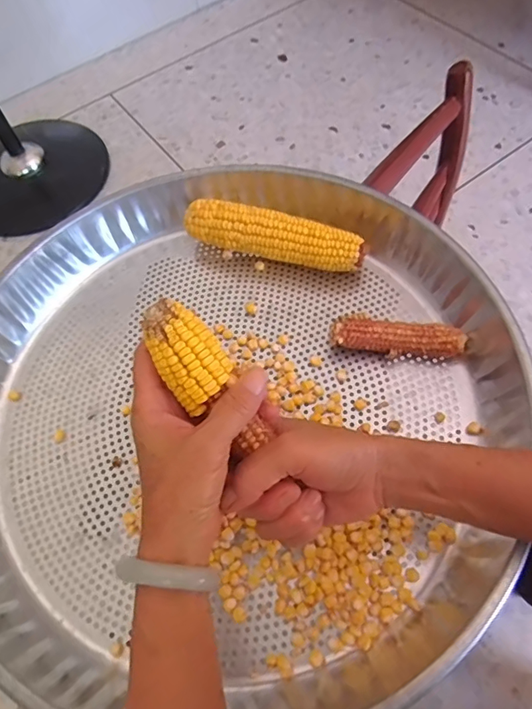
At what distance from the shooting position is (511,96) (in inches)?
48.45

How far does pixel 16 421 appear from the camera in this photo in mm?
456

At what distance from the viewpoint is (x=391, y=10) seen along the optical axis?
1.48 metres

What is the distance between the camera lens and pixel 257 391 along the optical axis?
29.6 cm

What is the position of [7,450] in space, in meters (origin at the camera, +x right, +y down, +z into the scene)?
(-0.239, 0.089, 0.442)

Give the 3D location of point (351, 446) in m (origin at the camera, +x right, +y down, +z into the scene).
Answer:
(0.053, 0.058, 0.300)

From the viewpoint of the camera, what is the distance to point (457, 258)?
44.8 centimetres

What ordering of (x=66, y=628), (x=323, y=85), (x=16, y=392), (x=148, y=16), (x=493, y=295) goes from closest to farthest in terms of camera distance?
(x=66, y=628) < (x=493, y=295) < (x=16, y=392) < (x=323, y=85) < (x=148, y=16)

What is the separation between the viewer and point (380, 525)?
393mm

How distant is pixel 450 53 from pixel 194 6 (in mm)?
812

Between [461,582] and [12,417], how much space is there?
0.41m

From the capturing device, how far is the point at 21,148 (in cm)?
112.5

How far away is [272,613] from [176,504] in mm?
170

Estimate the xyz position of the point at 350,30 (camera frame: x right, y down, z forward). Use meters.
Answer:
(0.254, -0.974, 1.435)

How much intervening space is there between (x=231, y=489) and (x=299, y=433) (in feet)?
0.18

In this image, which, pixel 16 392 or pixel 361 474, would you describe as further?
pixel 16 392

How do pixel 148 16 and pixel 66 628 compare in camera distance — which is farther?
pixel 148 16

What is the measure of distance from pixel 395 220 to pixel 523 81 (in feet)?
3.73

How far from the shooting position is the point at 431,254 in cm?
47.1

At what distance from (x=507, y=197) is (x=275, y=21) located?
0.94m

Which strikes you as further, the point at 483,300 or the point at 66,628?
the point at 483,300

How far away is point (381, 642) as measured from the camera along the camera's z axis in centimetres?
35.4

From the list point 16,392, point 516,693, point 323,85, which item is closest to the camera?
point 16,392
